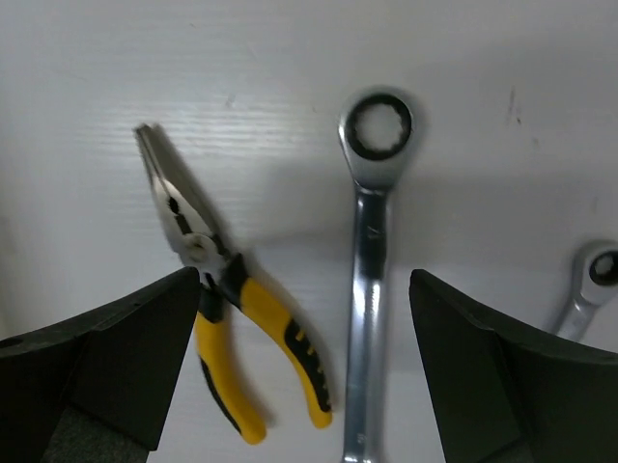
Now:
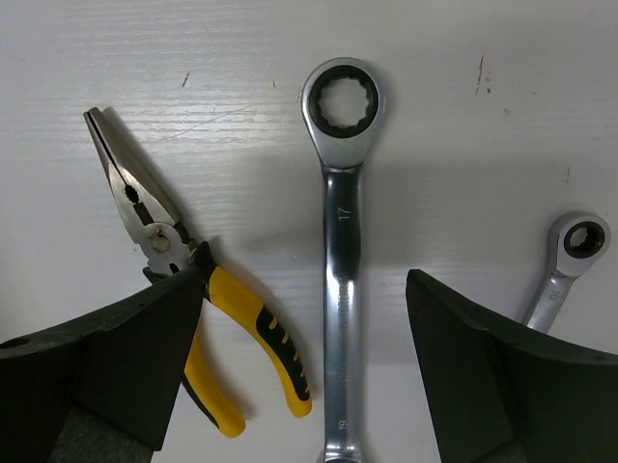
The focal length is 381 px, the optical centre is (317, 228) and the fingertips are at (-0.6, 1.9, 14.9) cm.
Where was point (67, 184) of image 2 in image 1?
[113, 193]
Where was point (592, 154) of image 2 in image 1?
out of view
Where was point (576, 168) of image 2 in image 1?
[603, 198]
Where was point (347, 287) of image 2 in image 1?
[372, 302]
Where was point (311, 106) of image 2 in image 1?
[347, 130]
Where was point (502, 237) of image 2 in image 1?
[527, 262]
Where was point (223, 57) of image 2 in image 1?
[266, 81]
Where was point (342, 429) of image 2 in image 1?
[361, 442]
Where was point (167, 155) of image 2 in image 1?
[208, 170]
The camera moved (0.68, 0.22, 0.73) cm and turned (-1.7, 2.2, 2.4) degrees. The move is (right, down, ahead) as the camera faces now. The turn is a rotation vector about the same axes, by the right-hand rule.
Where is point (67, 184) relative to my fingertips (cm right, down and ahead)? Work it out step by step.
Match in image 1: (113, 193)
Lens distortion: small
Without the rotation = (113, 193) rotated by (1.7, -2.2, -2.4) degrees = (92, 190)
Disparity in x = 92 - 67 = 25 px
Pixels from centre = 92 - 317 = -225 px
Depth = (focal length * move right - pixels from centre * move ahead) / disparity = (381 * 0.68 - (-225) * 0.73) / 25 = (259.08 - (-164.25)) / 25 = 423.33 / 25 = 16.9 cm
Right of the camera: about -11.3 cm
Down from the camera: about -2.0 cm
Offset = (right, down, depth) - fingertips = (-11.3, -2.0, 16.9) - (-0.6, 1.9, 14.9) = (-10.7, -3.9, 2.0) cm
Between the fingers? no
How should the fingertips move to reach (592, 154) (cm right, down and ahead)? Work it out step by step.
Match in image 1: out of view, so can't triangulate
Depth by eye: about 15.0 cm
Right of the camera: about 11.0 cm
Down from the camera: about -3.0 cm
Offset = (right, down, depth) - fingertips = (11.0, -3.0, 15.0) - (-0.6, 1.9, 14.9) = (11.6, -4.9, 0.1) cm
Between the fingers? no
